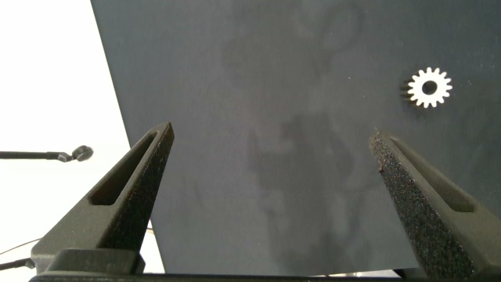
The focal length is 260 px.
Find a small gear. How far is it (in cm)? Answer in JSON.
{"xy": [430, 77], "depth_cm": 26.8}
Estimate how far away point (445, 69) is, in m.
0.286
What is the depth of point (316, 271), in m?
0.350
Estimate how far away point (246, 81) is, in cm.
33.6
